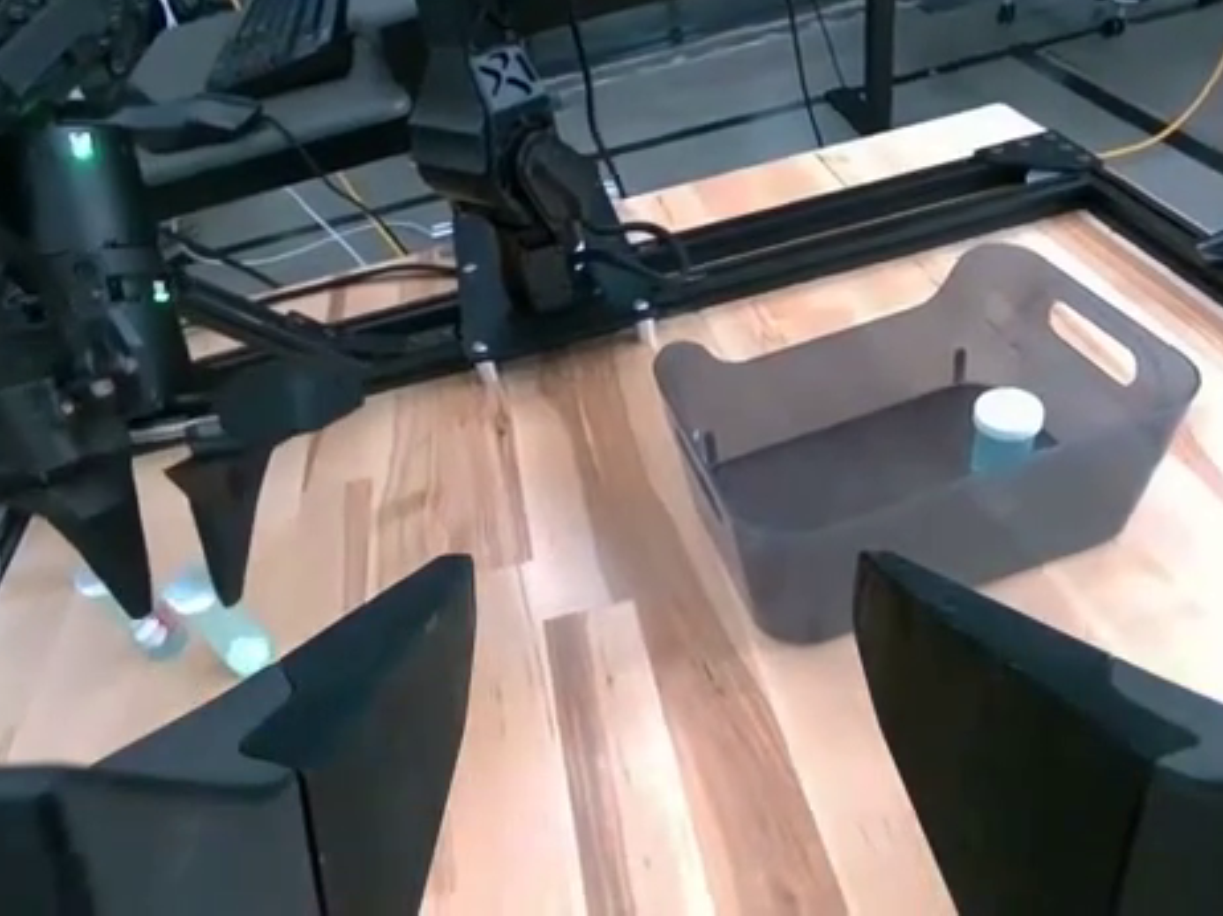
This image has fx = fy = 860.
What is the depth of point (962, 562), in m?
0.347
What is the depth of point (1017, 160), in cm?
58.9
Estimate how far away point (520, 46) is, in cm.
47.9
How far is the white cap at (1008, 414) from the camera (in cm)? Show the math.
Physical size ≈ 2.7 cm
Endpoints: (975, 414), (1044, 414)
Apparent size = 1044 - 975 = 69 px
Depth = focal length * physical size / apparent size = 860 * 2.7 / 69 = 33.7 cm
